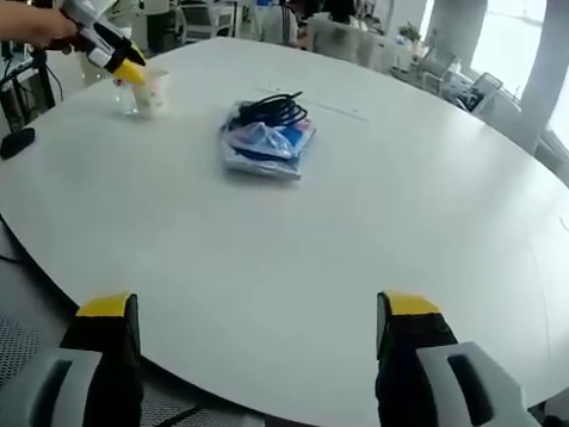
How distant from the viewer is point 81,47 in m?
0.202

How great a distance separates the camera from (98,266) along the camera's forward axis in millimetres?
203

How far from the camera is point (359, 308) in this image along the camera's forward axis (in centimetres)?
23.3

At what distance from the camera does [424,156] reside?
46.9cm

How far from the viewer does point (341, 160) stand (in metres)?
0.398

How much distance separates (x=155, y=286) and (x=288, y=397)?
0.510ft

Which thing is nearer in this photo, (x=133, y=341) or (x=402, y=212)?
(x=133, y=341)

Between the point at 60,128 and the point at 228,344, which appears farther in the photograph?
the point at 60,128

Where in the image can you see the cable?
(272,105)

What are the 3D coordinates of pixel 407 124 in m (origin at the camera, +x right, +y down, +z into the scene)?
(0.326, -0.220, 0.571)

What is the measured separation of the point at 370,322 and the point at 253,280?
0.406ft

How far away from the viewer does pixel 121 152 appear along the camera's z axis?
1.064 feet

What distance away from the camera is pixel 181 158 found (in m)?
0.337

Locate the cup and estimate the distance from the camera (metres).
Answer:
(150, 90), 0.342 metres

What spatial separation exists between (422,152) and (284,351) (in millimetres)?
484

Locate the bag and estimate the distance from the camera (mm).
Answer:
(267, 142), 342 mm

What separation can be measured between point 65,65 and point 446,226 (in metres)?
2.285

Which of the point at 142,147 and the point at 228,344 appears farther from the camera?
the point at 142,147

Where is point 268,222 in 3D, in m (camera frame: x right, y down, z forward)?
(-0.018, 0.010, 0.288)

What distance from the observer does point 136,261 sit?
0.220 metres
